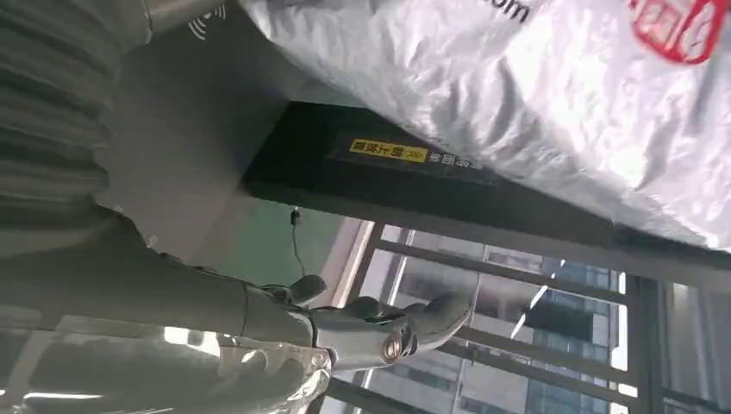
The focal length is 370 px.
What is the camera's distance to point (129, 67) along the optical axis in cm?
29.8

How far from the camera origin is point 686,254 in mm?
303
